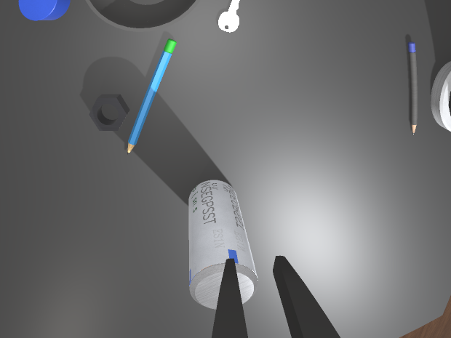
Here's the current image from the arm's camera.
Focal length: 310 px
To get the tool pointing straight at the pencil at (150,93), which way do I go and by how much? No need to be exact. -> Left by 63 mm, then up by 38 mm
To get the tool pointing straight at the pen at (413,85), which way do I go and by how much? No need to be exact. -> Right by 221 mm, then up by 63 mm
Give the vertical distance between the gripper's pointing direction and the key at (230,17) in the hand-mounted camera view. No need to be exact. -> Up by 109 mm
